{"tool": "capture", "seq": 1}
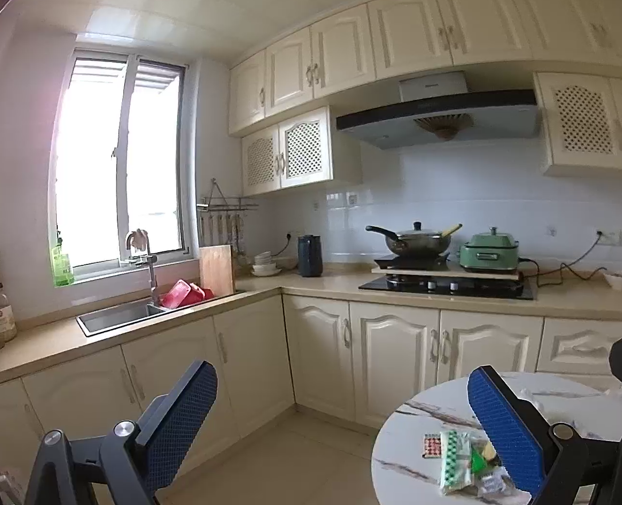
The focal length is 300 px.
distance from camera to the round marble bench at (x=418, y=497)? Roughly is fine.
0.30 metres
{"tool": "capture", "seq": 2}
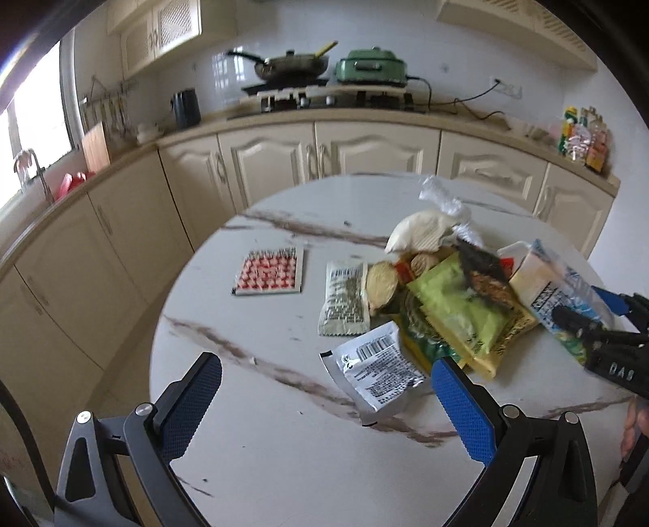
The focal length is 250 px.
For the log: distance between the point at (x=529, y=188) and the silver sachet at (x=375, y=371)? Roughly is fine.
0.92 metres
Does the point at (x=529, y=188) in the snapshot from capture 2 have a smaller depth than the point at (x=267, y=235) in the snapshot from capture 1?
yep
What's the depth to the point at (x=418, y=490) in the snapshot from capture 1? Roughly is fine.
0.31 metres
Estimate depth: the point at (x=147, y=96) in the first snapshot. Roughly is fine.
1.65 metres
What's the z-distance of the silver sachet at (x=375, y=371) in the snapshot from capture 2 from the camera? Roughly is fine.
0.17 metres
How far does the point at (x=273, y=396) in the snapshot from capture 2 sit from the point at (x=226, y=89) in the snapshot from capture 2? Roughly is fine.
1.66 metres
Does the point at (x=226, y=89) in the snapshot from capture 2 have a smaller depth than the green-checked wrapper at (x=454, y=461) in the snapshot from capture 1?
nope
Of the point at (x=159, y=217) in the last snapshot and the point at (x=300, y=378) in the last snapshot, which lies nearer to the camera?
the point at (x=300, y=378) in the last snapshot
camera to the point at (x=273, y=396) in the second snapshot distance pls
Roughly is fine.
0.17 metres
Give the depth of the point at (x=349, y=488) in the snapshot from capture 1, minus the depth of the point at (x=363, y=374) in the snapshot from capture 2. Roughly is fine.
0.80 metres
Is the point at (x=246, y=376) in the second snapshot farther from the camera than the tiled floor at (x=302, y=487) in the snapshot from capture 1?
nope
